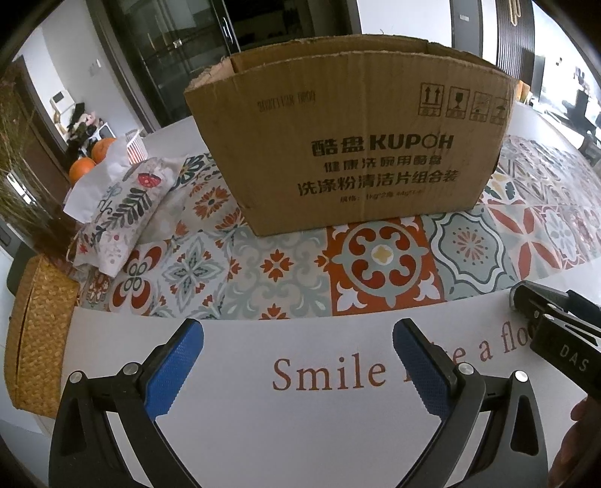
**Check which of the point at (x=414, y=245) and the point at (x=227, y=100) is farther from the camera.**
The point at (x=414, y=245)

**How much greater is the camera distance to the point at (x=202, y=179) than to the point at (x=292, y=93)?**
20.2cm

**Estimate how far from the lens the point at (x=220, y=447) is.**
12.4cm

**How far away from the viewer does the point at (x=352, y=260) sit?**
19.0cm

